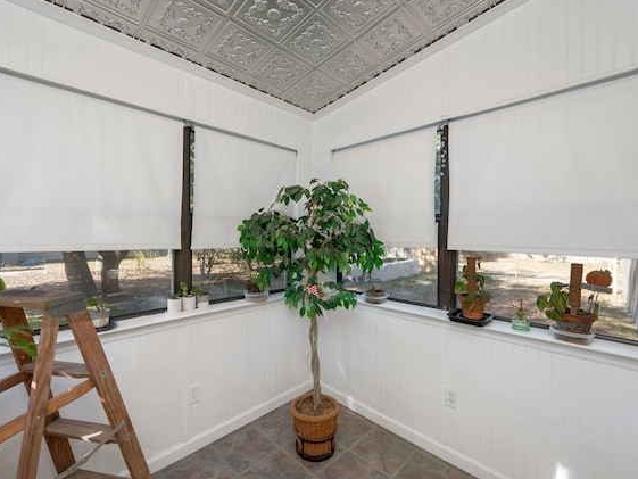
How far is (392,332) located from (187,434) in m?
1.64

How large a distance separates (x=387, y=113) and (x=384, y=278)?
4.49ft

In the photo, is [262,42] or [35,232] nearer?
[35,232]

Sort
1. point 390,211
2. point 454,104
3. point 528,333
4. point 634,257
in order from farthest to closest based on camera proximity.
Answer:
point 390,211
point 454,104
point 528,333
point 634,257

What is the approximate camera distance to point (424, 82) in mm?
1992

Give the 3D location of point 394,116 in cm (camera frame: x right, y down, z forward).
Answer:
(59, -97, 217)

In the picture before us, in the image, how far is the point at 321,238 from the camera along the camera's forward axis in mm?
2009

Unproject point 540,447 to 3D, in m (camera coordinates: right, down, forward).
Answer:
(1.21, 1.13, 1.51)

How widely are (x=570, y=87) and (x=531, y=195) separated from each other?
1.85 ft

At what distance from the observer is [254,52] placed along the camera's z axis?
6.18 ft

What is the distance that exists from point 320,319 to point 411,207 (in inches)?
52.2

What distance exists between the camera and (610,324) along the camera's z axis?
1472mm

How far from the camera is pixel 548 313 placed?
5.09 feet

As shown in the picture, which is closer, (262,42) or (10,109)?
(10,109)

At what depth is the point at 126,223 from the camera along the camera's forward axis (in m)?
1.73

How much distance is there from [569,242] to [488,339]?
70 centimetres

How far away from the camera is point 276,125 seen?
253 cm

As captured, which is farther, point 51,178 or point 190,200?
point 190,200

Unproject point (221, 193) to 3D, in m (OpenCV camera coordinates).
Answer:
(-0.80, -0.37, 2.20)

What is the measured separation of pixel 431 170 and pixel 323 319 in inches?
62.6

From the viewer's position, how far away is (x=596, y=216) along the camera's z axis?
140cm

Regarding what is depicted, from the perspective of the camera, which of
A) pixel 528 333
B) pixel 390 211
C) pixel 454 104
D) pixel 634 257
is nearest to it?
pixel 634 257

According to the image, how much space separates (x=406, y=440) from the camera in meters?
2.02
